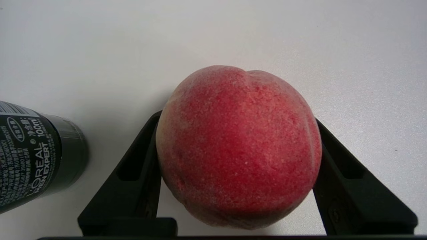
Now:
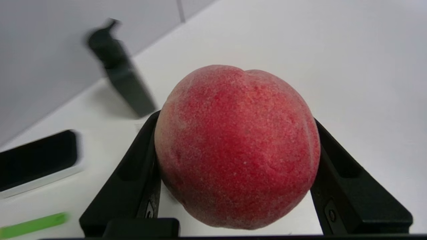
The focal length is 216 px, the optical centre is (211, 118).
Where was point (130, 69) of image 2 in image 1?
out of view
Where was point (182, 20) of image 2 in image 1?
out of view
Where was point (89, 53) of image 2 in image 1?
out of view
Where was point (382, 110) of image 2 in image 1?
out of view
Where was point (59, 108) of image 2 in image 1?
out of view
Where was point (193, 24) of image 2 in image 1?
out of view
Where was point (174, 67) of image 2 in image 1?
out of view
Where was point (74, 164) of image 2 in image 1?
out of view
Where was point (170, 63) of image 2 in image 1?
out of view
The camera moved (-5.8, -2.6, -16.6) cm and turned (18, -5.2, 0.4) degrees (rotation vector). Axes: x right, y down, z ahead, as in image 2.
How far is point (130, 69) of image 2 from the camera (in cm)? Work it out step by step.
Match in image 1: out of view, so can't triangulate
Estimated depth ≈ 26.6 cm
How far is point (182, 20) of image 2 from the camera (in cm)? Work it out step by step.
Match in image 1: out of view, so can't triangulate
Estimated depth ≈ 44.5 cm
